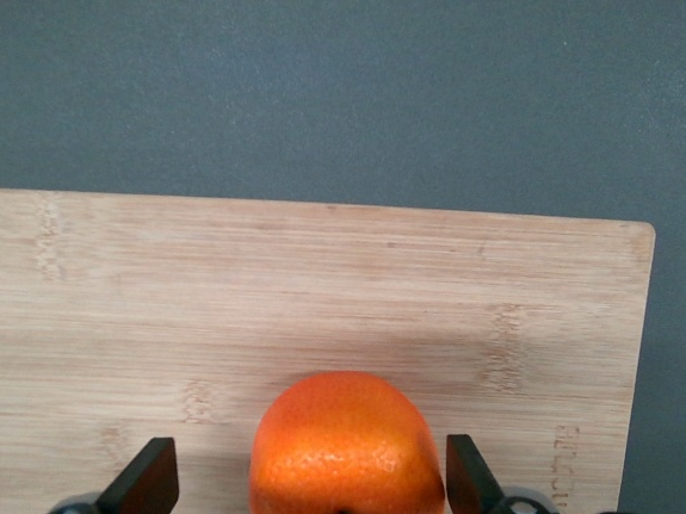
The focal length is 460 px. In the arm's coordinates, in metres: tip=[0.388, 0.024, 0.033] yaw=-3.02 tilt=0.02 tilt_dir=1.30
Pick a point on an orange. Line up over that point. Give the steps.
Orange: pixel (347, 491)
Going straight down, the gripper lands at: (313, 466)
Error right in the picture ≈ 0.012 m
Error up in the picture ≈ 0.008 m (as if seen from straight overhead; perspective puts the point's pixel below the landing spot)
Picture right, in the arm's axes = (cos(yaw), sin(yaw)) = (cos(-3.02), sin(-3.02)) = (-0.993, -0.121)
Picture up, in the arm's axes = (-sin(yaw), cos(yaw)) = (0.121, -0.993)
Move = error right × picture right + error up × picture up = 0.012 × (-0.993, -0.121) + 0.008 × (0.121, -0.993) = (-0.011, -0.009) m
Target = tip + move = (0.388, 0.024) + (-0.011, -0.009) = (0.377, 0.015) m
Length of the move = √((-0.011)² + (-0.009)²) = 0.014 m
Lined up before the move (within 0.02 m)? 0.014 < 0.02, so yes
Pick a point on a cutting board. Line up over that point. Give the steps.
Cutting board: pixel (125, 319)
Going straight down, the gripper lands at: (313, 466)
Error right in the picture ≈ -0.076 m
Error up in the picture ≈ 0.050 m
Picture right, in the arm's axes = (cos(yaw), sin(yaw)) = (cos(-3.02), sin(-3.02)) = (-0.993, -0.121)
Picture up, in the arm's axes = (-sin(yaw), cos(yaw)) = (0.121, -0.993)
Move = error right × picture right + error up × picture up = -0.076 × (-0.993, -0.121) + 0.050 × (0.121, -0.993) = (0.082, -0.040) m
Target = tip + move = (0.388, 0.024) + (0.082, -0.040) = (0.470, -0.016) m
Length of the move = √(0.082² + (-0.040)²) = 0.091 m
Lined up before the move (within 0.02 m)? 0.091 ≥ 0.02, so no
